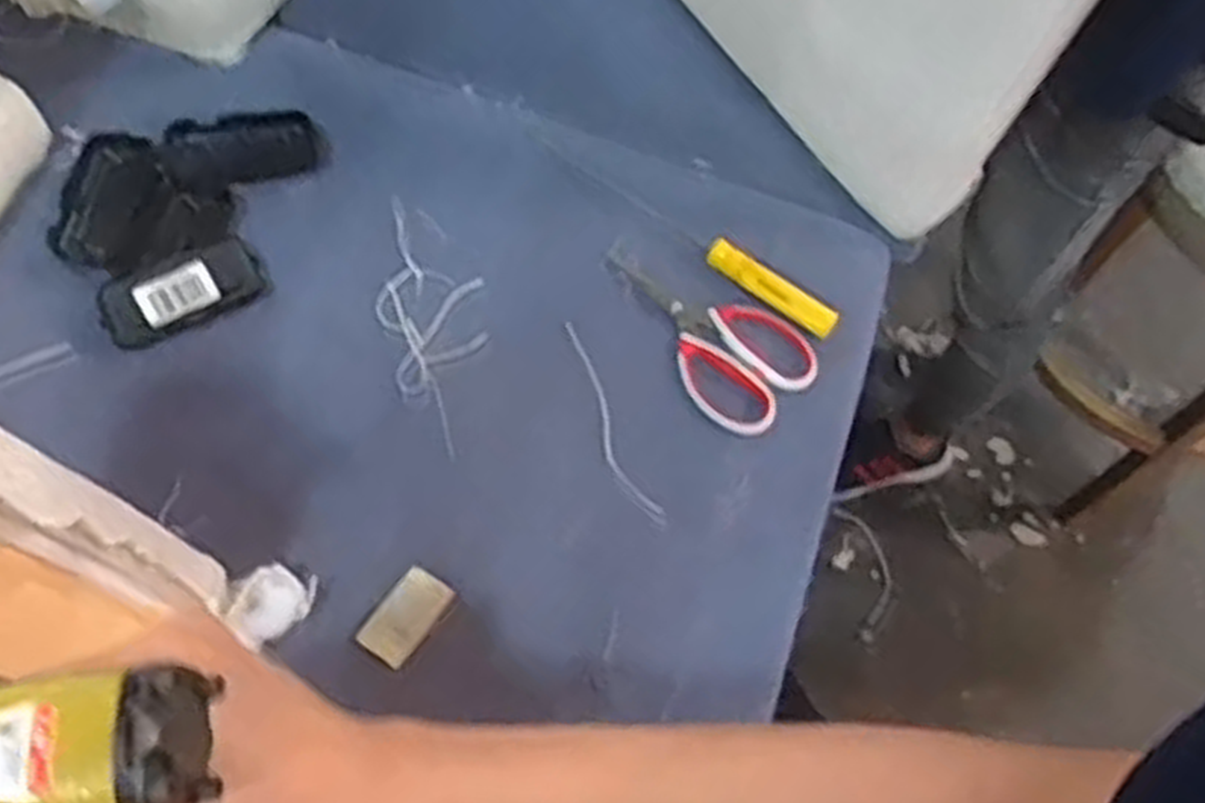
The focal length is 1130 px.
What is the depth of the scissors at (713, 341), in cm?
87.9
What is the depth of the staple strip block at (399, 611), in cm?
75.8
